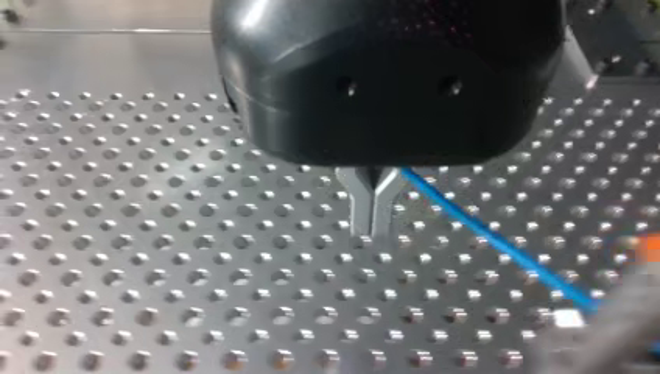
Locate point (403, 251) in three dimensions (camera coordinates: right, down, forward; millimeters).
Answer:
(35, 25, 241)

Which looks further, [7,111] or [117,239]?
[7,111]

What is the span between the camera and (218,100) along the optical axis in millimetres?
305

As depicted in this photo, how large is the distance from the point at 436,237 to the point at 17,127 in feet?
0.840

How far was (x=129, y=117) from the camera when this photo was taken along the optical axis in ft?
0.962

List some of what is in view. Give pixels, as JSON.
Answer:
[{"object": "blue cable", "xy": [481, 229]}]

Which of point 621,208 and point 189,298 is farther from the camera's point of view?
point 621,208

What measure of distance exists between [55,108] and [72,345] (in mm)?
161

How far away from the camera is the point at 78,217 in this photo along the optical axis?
0.248 meters

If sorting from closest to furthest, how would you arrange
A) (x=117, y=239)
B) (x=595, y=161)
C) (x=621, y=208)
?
(x=117, y=239) < (x=621, y=208) < (x=595, y=161)

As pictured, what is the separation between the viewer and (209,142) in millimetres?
283

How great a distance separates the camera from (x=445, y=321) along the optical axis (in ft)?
0.719

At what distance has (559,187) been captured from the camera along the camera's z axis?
0.268m

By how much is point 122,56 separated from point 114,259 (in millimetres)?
164

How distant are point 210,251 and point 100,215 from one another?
6.4 cm

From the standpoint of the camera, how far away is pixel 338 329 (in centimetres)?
21.6

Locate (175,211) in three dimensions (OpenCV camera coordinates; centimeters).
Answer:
(-8.6, 0.5, 25.3)

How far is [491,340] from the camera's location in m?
0.214
